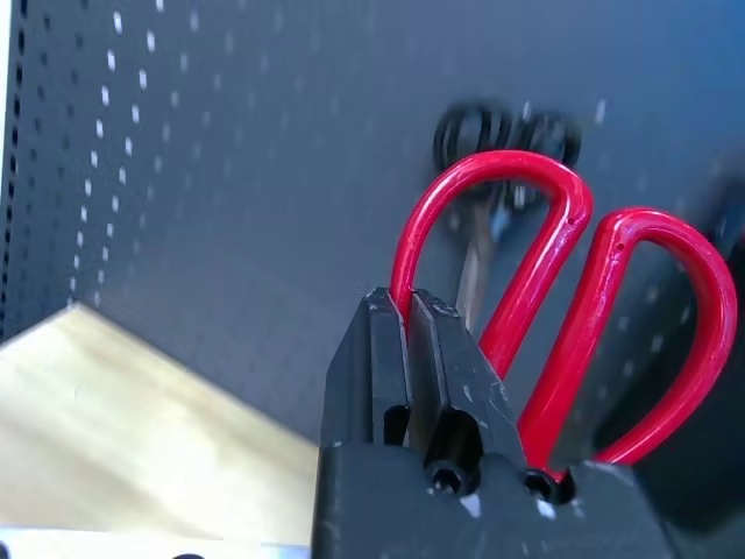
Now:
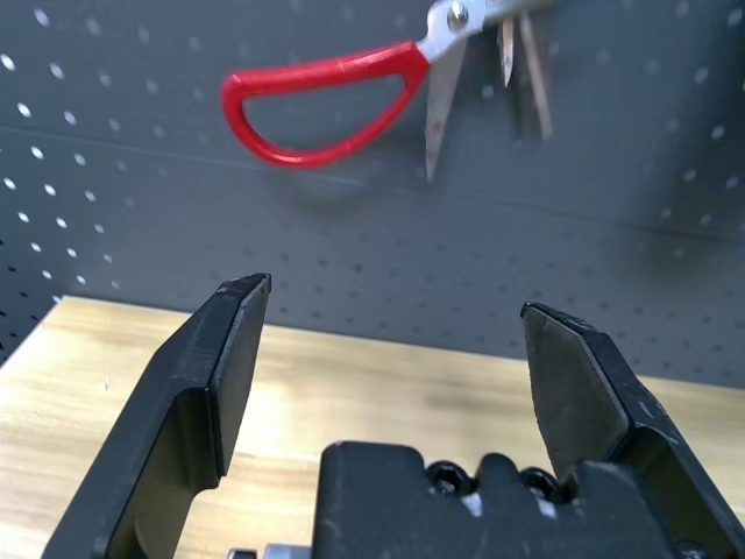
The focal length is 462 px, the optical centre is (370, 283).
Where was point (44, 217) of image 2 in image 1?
[95, 246]
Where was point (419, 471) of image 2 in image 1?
on the gripper
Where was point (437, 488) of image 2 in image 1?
on the gripper
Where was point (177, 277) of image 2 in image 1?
[173, 328]
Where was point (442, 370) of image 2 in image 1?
hidden
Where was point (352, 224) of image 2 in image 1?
[322, 346]
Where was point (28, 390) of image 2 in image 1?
[15, 374]
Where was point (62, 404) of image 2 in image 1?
[36, 396]
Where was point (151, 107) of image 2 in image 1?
[212, 213]
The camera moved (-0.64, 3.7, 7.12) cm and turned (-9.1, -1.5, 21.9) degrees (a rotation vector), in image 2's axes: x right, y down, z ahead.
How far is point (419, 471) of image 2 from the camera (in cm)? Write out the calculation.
Same point in image 1: it moves with the camera, so can't triangulate
Depth ≈ 6.3 cm
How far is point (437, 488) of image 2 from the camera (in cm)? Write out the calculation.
Same point in image 1: it moves with the camera, so can't triangulate
Depth ≈ 6.2 cm
